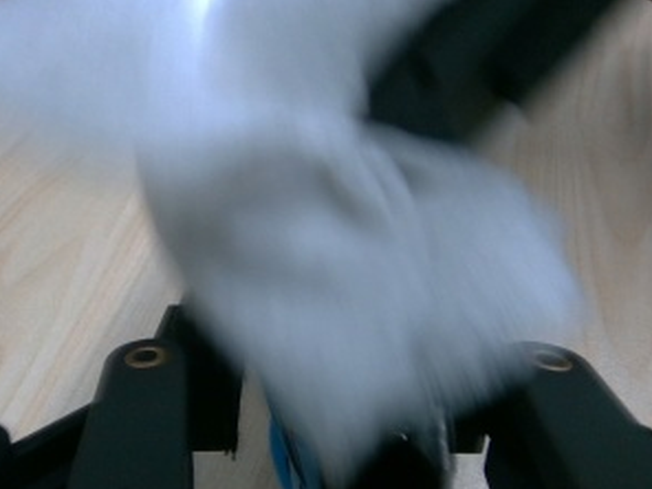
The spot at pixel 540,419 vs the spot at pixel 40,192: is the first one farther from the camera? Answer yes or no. No.
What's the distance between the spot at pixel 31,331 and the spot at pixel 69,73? Approx. 5 inches.
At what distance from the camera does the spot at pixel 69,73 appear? Approx. 8 inches.
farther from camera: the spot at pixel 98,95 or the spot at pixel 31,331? The spot at pixel 98,95.
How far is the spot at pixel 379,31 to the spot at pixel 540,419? Approx. 2 inches.
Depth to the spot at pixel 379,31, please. Approx. 3 inches.
